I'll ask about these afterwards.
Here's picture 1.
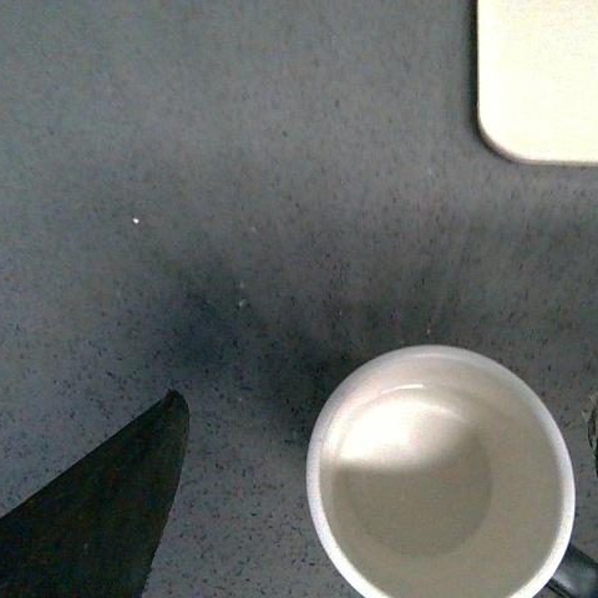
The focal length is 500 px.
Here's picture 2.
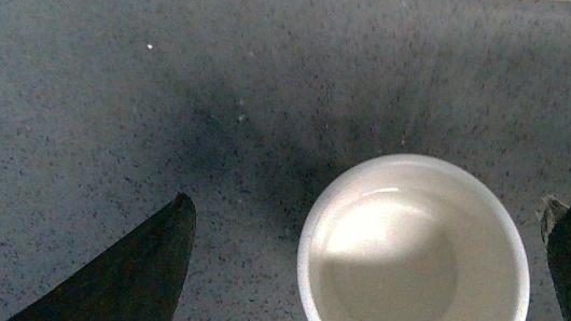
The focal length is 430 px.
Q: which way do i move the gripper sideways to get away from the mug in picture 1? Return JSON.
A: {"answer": "left"}
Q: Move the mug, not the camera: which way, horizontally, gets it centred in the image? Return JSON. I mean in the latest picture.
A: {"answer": "left"}
